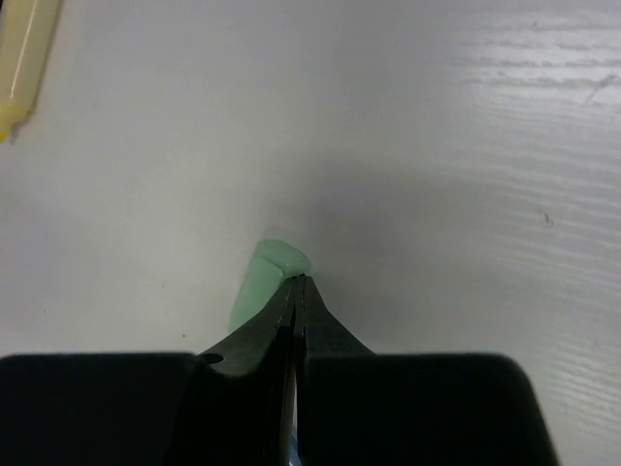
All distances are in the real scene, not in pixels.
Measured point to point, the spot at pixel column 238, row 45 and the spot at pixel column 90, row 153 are 9.8 cm apart.
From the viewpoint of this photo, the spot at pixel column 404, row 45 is 13.3 cm away.
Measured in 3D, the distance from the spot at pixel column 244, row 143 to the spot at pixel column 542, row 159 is 11.2 cm.
